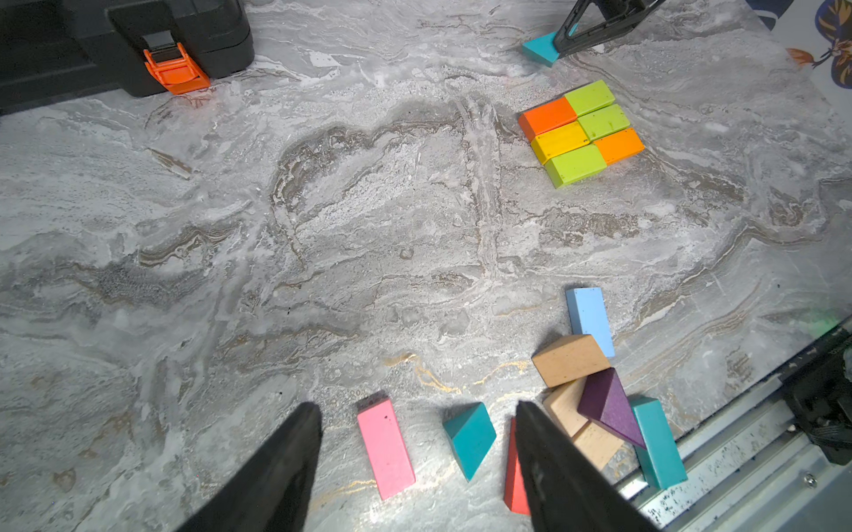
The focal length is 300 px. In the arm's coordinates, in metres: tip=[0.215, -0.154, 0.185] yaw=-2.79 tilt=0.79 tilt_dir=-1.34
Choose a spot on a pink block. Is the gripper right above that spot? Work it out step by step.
Pink block: pixel (377, 420)
Spot straight below the gripper: (395, 378)
Offset right in the picture ≈ -0.015 m
Offset up in the picture ≈ -0.029 m
Picture right, in the arm's axes = (cos(yaw), sin(yaw)) = (cos(-2.79), sin(-2.79)) = (-0.939, -0.344)
Picture up, in the arm's axes = (-sin(yaw), cos(yaw)) = (0.344, -0.939)
Move = offset right · picture right + offset up · picture up = -0.015 · (-0.939, -0.344) + (-0.029) · (0.344, -0.939) = (0.004, 0.032) m
Target = tip + move = (0.215, -0.154) + (0.004, 0.032) = (0.219, -0.122) m
Distance to move = √(0.004² + 0.032²) = 0.032 m
Lined up (within 0.02 m)? 0.032 ≥ 0.02, so no
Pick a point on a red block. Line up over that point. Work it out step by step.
Red block: pixel (516, 505)
Spot straight below the gripper: (395, 378)
Offset right in the picture ≈ 0.097 m
Offset up in the picture ≈ -0.089 m
Picture right, in the arm's axes = (cos(yaw), sin(yaw)) = (cos(-2.79), sin(-2.79)) = (-0.939, -0.344)
Picture up, in the arm's axes = (-sin(yaw), cos(yaw)) = (0.344, -0.939)
Move = offset right · picture right + offset up · picture up = 0.097 · (-0.939, -0.344) + (-0.089) · (0.344, -0.939) = (-0.122, 0.050) m
Target = tip + move = (0.215, -0.154) + (-0.122, 0.050) = (0.093, -0.104) m
Distance to move = √((-0.122)² + 0.050²) = 0.132 m
Lined up already (within 0.02 m)? 0.132 ≥ 0.02, so no
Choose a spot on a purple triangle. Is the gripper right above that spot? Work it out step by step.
Purple triangle: pixel (605, 405)
Spot straight below the gripper: (395, 378)
Offset right in the picture ≈ 0.162 m
Offset up in the picture ≈ -0.017 m
Picture right, in the arm's axes = (cos(yaw), sin(yaw)) = (cos(-2.79), sin(-2.79)) = (-0.939, -0.344)
Picture up, in the arm's axes = (-sin(yaw), cos(yaw)) = (0.344, -0.939)
Move = offset right · picture right + offset up · picture up = 0.162 · (-0.939, -0.344) + (-0.017) · (0.344, -0.939) = (-0.158, -0.040) m
Target = tip + move = (0.215, -0.154) + (-0.158, -0.040) = (0.057, -0.194) m
Distance to move = √((-0.158)² + (-0.040)²) = 0.163 m
Lined up (within 0.02 m)? 0.163 ≥ 0.02, so no
